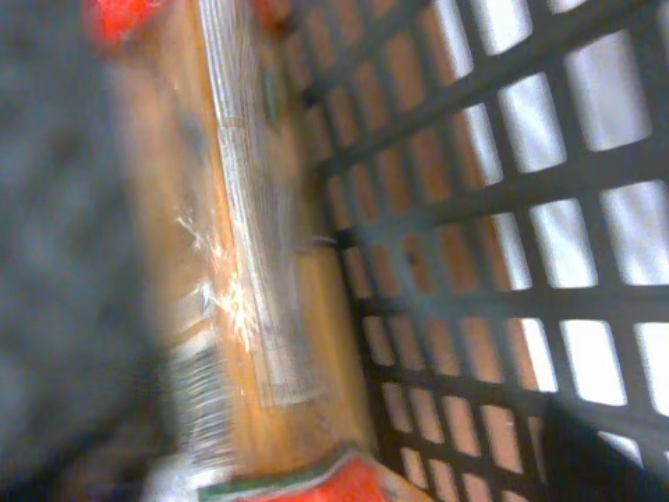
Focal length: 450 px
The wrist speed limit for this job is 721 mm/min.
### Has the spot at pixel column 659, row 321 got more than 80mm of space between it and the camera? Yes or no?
Yes.

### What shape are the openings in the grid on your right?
Roughly rectangular

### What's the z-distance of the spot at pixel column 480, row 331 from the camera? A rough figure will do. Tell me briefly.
169mm from the camera.

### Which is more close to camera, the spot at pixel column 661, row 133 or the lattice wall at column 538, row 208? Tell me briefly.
The spot at pixel column 661, row 133 is closer to the camera.

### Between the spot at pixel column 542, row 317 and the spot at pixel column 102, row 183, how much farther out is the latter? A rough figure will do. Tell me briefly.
It's 73mm deeper.

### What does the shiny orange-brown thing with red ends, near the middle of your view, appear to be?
It looks like a package in glossy wrapping.

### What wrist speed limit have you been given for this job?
721 mm/min

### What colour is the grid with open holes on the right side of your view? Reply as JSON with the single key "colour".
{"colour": "black"}

